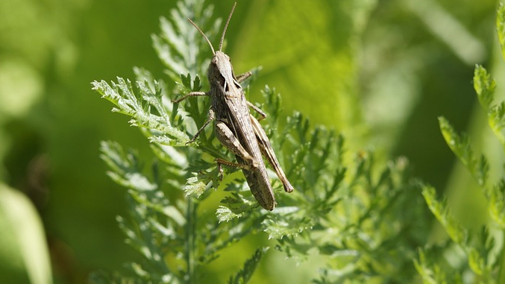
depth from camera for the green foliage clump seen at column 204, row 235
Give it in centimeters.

14.4 cm or so.

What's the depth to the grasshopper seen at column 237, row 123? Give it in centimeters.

Estimated at 14.7 cm.

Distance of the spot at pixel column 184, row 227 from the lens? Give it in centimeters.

14.5 cm or so.

